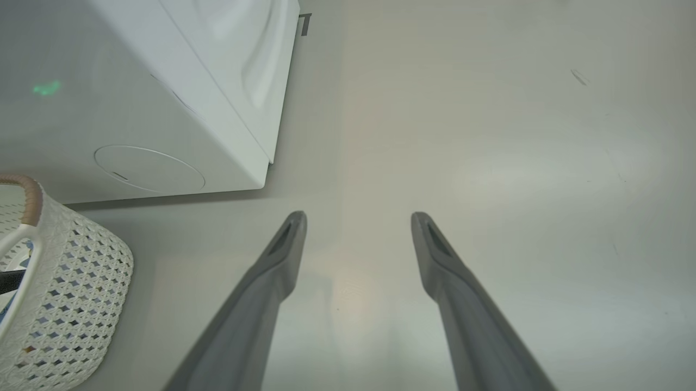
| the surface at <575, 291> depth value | 251 mm |
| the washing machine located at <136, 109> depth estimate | 211 mm |
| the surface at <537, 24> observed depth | 462 mm |
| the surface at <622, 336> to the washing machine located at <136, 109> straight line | 456 mm |
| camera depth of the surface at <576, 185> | 305 mm |
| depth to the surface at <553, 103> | 370 mm |
